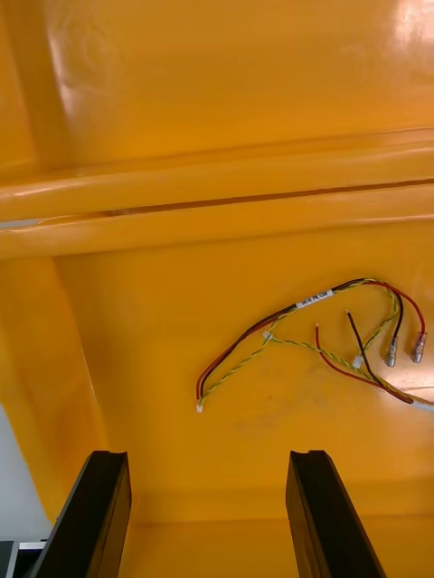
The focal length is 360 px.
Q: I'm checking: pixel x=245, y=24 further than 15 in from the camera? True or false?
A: false
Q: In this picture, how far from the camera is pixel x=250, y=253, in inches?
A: 8.8 in
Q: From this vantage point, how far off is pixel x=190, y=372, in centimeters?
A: 25.6 cm
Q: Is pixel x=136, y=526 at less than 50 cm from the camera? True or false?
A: true
